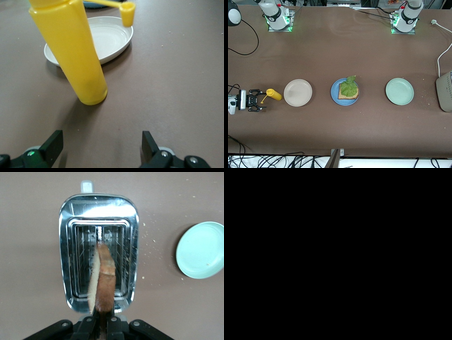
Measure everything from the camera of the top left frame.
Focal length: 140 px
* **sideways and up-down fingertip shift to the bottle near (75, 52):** left 0.026 metres, up 0.094 metres
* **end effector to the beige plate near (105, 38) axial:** 0.171 metres
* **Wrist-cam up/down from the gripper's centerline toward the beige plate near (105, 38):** up
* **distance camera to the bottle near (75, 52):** 0.131 metres
